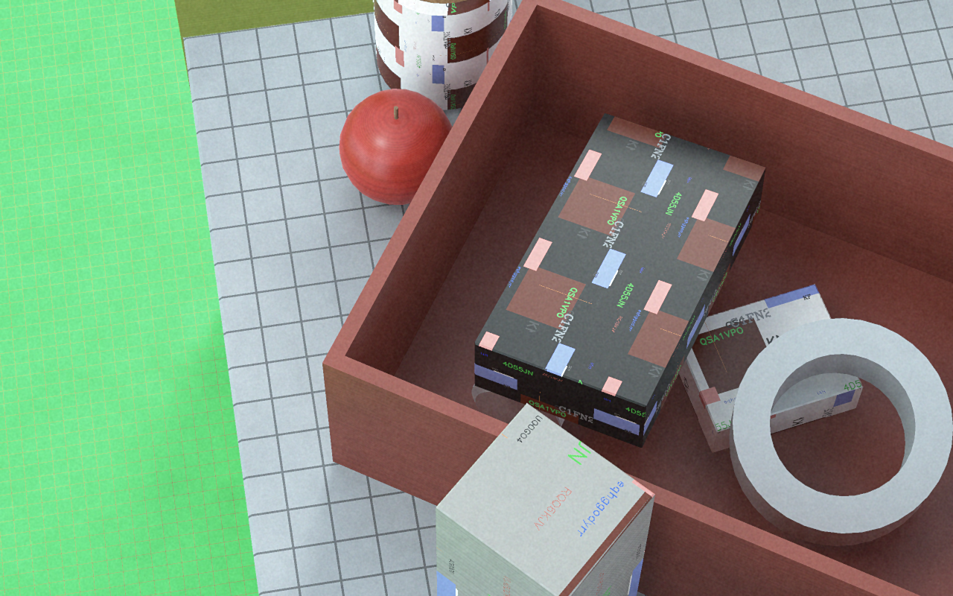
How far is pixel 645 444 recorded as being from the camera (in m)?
1.311

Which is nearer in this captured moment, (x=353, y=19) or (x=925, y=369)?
(x=925, y=369)

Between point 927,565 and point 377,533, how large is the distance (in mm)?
300

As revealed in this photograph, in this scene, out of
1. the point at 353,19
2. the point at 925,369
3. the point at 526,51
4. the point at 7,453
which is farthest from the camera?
the point at 7,453

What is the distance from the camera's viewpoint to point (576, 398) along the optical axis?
1.215 meters

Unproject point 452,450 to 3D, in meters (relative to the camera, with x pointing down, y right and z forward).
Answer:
(0.079, -0.013, 1.223)

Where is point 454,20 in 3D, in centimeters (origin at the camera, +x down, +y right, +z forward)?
(-15.7, -1.2, 133.3)

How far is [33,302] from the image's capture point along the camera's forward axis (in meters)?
2.295

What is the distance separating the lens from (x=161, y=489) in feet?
7.219

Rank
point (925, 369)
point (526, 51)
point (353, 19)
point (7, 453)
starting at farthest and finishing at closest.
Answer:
point (7, 453)
point (353, 19)
point (526, 51)
point (925, 369)

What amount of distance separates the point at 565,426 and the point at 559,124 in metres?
0.197

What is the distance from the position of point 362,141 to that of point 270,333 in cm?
12.2

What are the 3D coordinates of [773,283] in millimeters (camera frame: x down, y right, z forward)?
(-8, 172, 1361)

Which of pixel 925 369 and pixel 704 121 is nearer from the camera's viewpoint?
pixel 925 369

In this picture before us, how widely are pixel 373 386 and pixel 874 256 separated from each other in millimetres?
339

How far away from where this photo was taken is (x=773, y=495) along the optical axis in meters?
1.228

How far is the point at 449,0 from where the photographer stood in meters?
1.321

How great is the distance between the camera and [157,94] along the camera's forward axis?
94.96 inches

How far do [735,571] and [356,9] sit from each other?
0.818m

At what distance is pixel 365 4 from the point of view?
6.183 ft

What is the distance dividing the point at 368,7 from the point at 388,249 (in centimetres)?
68.7

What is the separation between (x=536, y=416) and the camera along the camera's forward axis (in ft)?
3.640

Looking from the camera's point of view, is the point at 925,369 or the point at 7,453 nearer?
the point at 925,369
